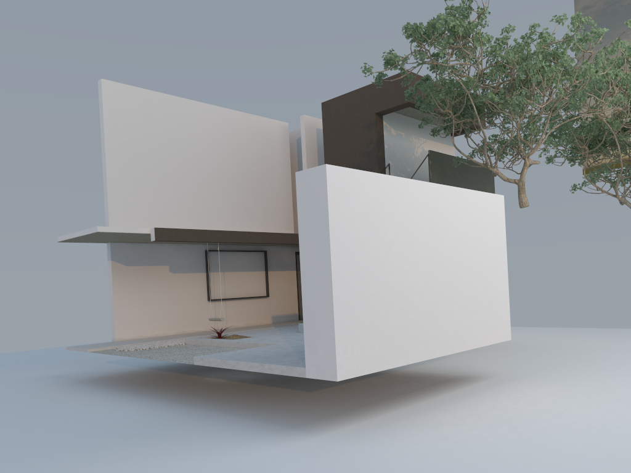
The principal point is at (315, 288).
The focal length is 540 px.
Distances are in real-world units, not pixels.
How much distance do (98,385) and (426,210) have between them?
23.2ft

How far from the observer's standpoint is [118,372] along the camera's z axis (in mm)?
12084

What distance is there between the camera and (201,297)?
1362 cm

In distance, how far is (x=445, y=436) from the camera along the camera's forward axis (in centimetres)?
584

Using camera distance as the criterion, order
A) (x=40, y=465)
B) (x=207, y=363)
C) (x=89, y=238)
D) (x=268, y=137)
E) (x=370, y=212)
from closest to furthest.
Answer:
1. (x=40, y=465)
2. (x=370, y=212)
3. (x=207, y=363)
4. (x=89, y=238)
5. (x=268, y=137)

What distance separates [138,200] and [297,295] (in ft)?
17.9

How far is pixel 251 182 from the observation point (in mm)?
14882

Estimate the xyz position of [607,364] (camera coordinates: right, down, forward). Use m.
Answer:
(5.27, 1.38, 9.80)

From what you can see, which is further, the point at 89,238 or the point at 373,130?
the point at 373,130

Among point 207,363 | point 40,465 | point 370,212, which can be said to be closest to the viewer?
point 40,465

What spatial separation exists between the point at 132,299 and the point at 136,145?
3559mm

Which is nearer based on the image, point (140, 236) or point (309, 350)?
point (309, 350)

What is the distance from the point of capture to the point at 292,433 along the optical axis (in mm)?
6261

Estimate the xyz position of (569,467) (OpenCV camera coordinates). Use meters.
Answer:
(2.20, 1.56, 4.71)

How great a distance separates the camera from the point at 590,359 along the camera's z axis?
1045 centimetres

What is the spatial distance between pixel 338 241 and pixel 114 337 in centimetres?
780

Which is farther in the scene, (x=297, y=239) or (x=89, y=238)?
(x=297, y=239)

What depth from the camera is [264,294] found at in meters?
15.0

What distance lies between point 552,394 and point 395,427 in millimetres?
2719

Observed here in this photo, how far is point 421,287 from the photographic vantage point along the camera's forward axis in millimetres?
7096

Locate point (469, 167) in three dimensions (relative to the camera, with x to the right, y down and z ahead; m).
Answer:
(3.95, -3.08, 13.94)

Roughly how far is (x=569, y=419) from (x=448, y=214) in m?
3.08

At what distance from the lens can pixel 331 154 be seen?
14135 millimetres
